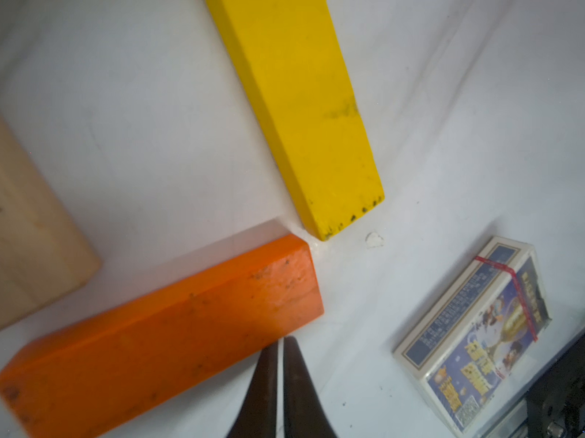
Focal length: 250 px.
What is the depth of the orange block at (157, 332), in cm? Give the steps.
Real size ≈ 3.0 cm
Edge pixels: (142, 296), (182, 391)
Size in pixels = sqrt((182 - 142)^2 + (391 - 296)^2) = 103 px
Distance from the camera = focal length * real size / size in pixels = 250 * 3.0 / 103 = 7.3 cm
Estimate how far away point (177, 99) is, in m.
0.073
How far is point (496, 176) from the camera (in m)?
0.133
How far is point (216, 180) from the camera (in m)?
0.082
